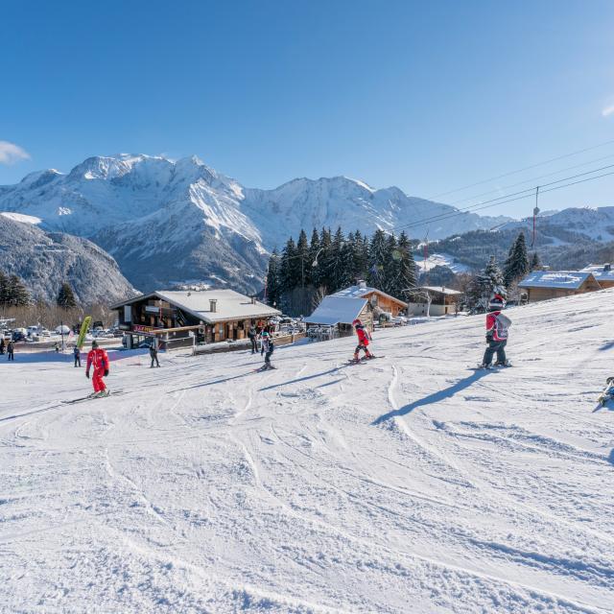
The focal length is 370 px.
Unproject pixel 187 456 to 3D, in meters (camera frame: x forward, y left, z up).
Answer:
(5.61, 1.83, -2.29)

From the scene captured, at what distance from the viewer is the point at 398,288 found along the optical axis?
2224 inches

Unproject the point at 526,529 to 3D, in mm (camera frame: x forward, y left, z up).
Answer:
(3455, -2069, -2097)

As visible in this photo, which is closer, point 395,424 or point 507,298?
point 395,424

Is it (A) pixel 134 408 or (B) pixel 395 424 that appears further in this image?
(A) pixel 134 408

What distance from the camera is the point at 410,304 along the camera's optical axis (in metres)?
58.5

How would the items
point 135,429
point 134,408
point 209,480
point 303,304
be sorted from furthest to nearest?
point 303,304, point 134,408, point 135,429, point 209,480

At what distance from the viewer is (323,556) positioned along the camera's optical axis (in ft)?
10.8

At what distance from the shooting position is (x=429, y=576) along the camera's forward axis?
2994mm

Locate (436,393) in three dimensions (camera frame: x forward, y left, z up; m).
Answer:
(7.75, -2.75, -1.84)

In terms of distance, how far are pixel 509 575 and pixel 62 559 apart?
4001mm

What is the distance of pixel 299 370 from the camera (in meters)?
12.2

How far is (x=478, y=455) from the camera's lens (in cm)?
494

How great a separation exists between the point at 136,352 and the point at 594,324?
29.1m

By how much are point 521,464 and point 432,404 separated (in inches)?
97.4

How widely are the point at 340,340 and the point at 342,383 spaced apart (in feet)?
42.0

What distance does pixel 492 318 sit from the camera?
925cm

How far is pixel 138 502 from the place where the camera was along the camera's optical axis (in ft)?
14.3

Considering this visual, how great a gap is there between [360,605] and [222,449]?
3.48m

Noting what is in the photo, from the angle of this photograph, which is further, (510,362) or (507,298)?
(507,298)

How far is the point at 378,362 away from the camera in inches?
477

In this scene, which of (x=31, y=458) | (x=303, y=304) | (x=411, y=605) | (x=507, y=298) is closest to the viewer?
(x=411, y=605)

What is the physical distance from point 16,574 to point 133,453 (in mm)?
2582
